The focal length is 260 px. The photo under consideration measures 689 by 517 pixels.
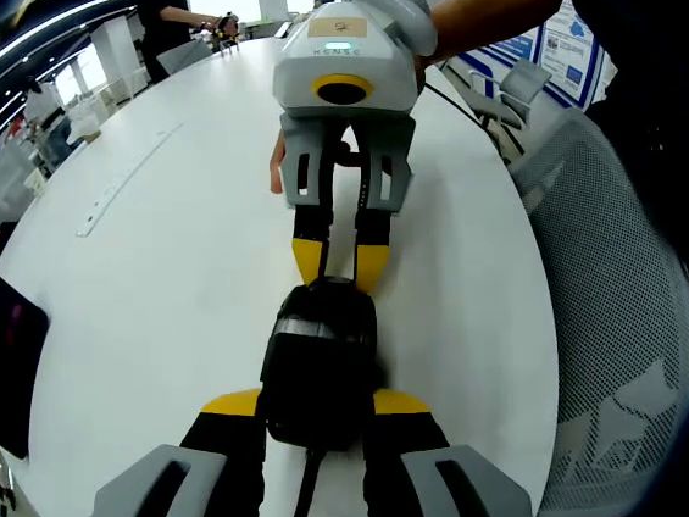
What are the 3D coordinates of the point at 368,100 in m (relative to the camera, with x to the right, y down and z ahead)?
(0.013, -0.077, 0.108)

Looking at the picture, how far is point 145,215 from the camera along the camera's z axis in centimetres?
25.2

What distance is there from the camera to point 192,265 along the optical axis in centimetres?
21.3

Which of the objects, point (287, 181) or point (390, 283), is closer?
point (287, 181)

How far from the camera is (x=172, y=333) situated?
0.174 meters

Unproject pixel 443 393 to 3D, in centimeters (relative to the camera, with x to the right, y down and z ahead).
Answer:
(7.4, 9.7, 16.0)

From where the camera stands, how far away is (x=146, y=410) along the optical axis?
13.4 cm

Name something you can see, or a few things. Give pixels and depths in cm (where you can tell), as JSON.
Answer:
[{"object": "mesh chair", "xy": [609, 340]}, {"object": "tape measure", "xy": [318, 365], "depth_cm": 8.7}]

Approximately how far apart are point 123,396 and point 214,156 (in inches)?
12.68

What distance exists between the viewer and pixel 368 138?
6.03 inches

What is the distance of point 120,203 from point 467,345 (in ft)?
1.531

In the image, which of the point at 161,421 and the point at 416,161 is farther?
the point at 416,161

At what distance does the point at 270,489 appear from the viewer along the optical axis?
115 mm

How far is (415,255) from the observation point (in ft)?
0.742

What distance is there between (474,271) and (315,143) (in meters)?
0.176

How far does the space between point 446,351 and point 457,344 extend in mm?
12

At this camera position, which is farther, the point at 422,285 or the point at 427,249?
the point at 427,249

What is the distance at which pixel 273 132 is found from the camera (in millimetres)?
348
